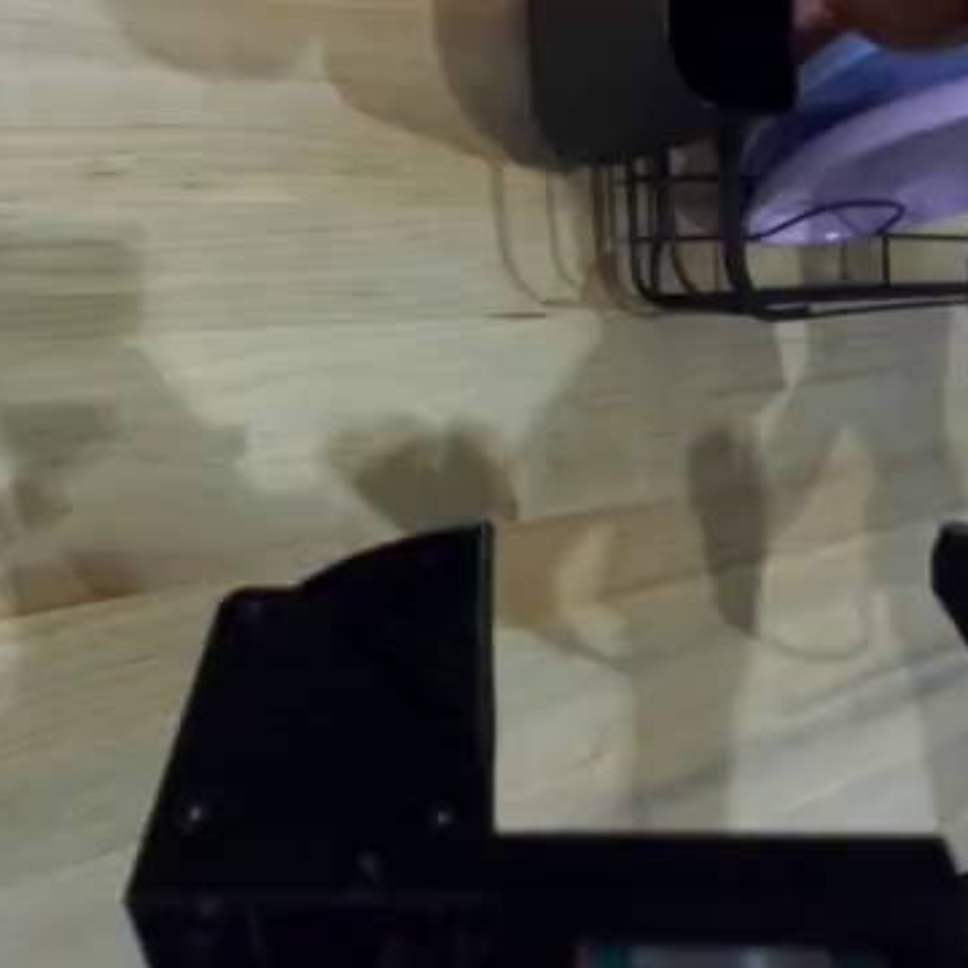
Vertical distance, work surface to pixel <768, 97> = 13.1 centimeters
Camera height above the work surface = 36.4 centimeters
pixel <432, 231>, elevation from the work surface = 0.0 centimeters
